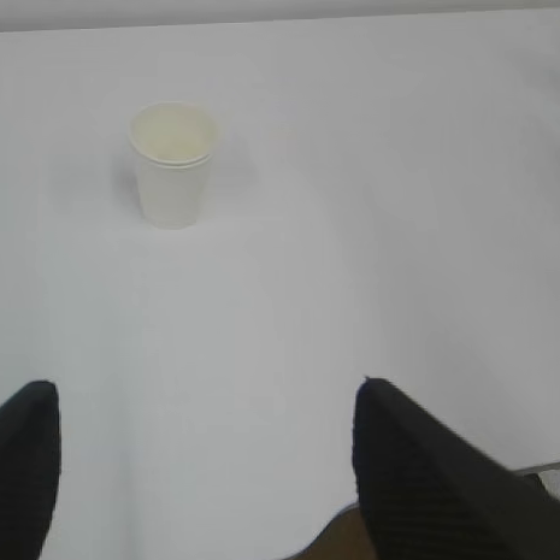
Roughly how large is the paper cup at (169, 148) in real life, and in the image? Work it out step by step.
Real size ≈ 10.4 cm
Edges: (153, 224), (180, 102)
Size in the image = √((180 - 153)² + (224 - 102)²) = 125 px
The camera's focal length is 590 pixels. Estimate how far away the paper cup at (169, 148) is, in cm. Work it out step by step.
Depth = focal length · real size / size in the image = 590 · 10.4 / 125 = 49.1 cm
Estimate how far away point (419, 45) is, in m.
0.707
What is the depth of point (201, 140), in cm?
48.5
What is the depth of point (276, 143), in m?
0.588
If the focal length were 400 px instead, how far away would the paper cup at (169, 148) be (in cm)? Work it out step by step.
Depth = focal length · real size / size in the image = 400 · 10.4 / 125 = 33.3 cm
